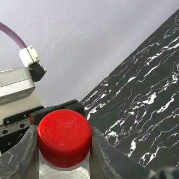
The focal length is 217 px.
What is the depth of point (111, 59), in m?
0.804
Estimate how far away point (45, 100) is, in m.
0.835
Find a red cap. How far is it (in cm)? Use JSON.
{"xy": [63, 137], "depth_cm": 12.4}
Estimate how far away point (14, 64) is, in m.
0.742
